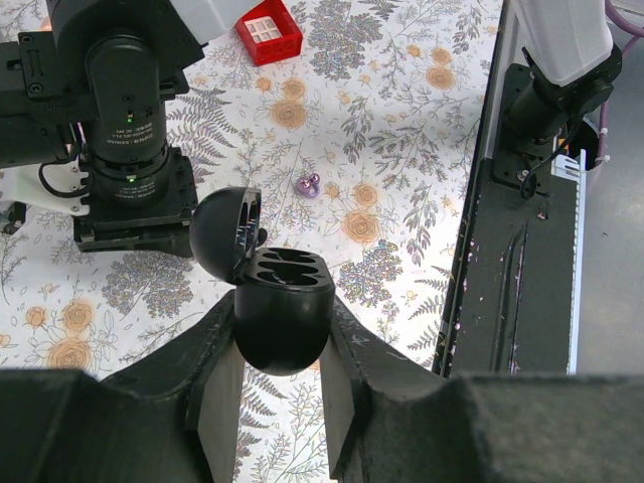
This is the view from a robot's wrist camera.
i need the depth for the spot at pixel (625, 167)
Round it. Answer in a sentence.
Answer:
I'd estimate 0.58 m.
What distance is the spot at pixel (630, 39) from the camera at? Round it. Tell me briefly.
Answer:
Depth: 0.63 m.
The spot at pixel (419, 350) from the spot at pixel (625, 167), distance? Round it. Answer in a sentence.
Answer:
I'd say 0.38 m.
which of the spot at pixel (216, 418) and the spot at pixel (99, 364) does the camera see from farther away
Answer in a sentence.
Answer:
I think the spot at pixel (99, 364).
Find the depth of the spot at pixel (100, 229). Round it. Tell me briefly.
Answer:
Roughly 0.33 m.
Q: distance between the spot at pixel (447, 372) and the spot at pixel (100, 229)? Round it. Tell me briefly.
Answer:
roughly 0.35 m
